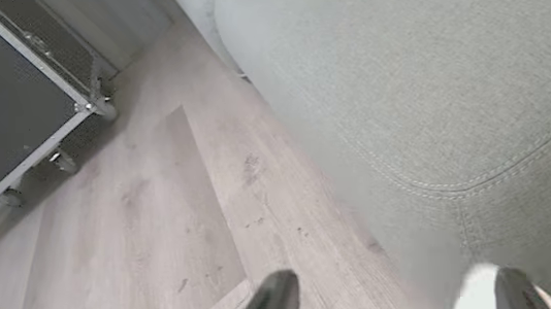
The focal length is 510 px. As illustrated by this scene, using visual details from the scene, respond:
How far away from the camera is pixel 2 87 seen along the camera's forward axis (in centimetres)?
214.0

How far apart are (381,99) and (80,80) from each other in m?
2.128

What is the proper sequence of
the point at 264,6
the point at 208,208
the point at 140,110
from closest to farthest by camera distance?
the point at 264,6
the point at 208,208
the point at 140,110

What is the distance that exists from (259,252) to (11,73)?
148.8cm

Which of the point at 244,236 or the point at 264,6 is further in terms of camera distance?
the point at 244,236

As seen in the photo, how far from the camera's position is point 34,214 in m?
2.271

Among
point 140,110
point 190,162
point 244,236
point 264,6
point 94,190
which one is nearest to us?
point 264,6

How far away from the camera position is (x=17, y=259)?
2008mm

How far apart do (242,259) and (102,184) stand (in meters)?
1.056

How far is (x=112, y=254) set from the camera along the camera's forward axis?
149.7cm

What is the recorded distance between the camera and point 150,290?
122.6cm

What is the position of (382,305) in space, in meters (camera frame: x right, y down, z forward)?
(0.159, 0.230, 0.740)

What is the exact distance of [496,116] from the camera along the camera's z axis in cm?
33.9

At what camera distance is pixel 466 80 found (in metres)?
0.377

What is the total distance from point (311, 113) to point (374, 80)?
0.123m

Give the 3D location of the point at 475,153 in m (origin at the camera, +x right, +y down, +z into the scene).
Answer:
(0.137, -0.003, 0.336)

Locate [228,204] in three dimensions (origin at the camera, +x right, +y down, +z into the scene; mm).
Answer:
(-110, 124, 1286)

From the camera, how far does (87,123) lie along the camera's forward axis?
2.737m

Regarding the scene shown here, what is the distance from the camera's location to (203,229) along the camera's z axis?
1270mm

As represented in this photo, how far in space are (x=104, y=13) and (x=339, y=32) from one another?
9.285 ft

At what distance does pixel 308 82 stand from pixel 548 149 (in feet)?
1.101

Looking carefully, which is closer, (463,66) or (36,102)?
(463,66)

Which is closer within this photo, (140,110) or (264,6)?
(264,6)
